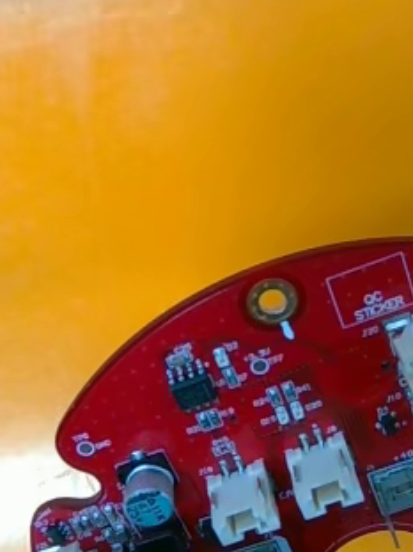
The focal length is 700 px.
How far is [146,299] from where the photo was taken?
169mm

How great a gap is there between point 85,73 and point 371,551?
0.15 m

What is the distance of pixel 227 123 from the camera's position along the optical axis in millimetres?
153

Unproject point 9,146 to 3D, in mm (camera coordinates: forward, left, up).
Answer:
(154, 43, 28)

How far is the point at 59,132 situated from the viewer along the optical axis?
0.15m

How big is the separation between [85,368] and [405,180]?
0.295ft

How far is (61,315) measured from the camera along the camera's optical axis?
170mm

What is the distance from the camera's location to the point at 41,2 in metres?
0.14

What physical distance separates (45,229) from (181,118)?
41mm

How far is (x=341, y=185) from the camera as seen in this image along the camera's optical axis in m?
0.16

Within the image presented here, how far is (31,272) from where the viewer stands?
0.544 ft

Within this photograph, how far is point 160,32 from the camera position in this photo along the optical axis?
14.6 cm

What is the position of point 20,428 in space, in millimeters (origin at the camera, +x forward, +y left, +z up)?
(183, 48, -40)

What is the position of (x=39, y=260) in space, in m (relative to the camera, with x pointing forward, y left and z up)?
(0.165, 0.039, 0.004)

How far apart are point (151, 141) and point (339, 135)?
42 millimetres

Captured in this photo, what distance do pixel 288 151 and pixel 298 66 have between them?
0.061 ft

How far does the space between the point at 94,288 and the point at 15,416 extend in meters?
0.04

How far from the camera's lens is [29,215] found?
0.16 metres
